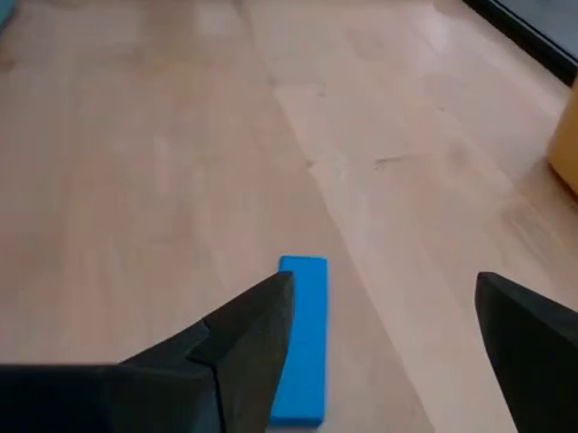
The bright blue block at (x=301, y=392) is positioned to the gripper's left.
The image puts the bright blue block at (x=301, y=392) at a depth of six inches.
